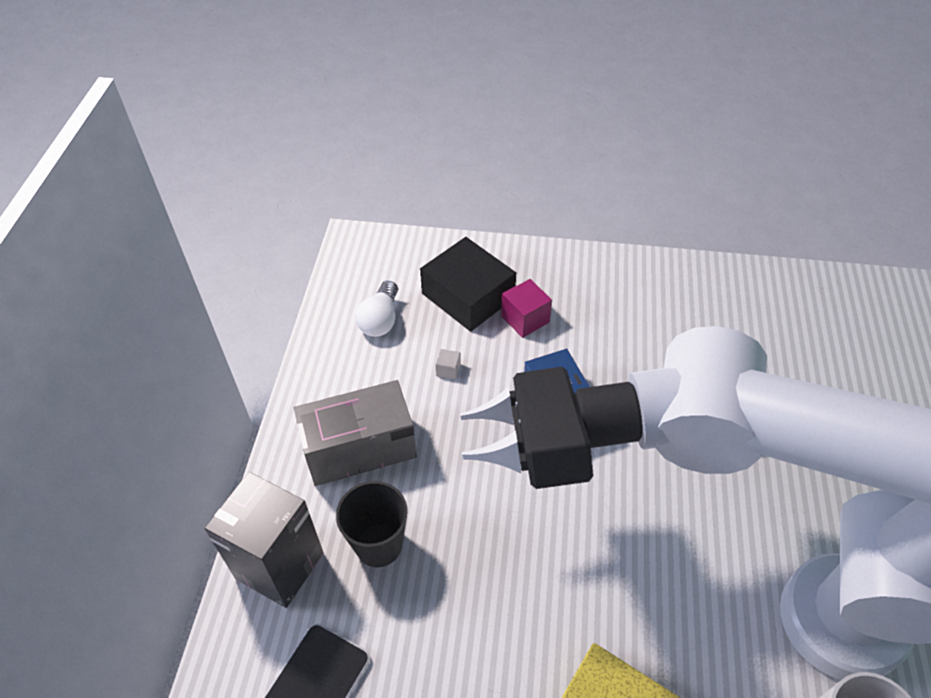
**The spot at pixel (236, 463): how much farther than the box seen at (466, 283) in millimeters? No need to be exact.**
626 mm

**In this picture, how far from the camera is the block seen at (448, 363) in millimeters? No need to be exact.**
1013 mm

**Could you check which is nearer to the camera, the spot at pixel (283, 159) or the spot at pixel (442, 354)?**
the spot at pixel (442, 354)

**Give me the range from the camera to the bulb seen at (377, 310). Report lengths in millimeters. No need to be exact.**
1038 mm

**Measure the straight-line distance from the spot at pixel (386, 350) to the bulb seen at (377, 310). Report lengths in millimeters. No need to be exact.**
57 mm

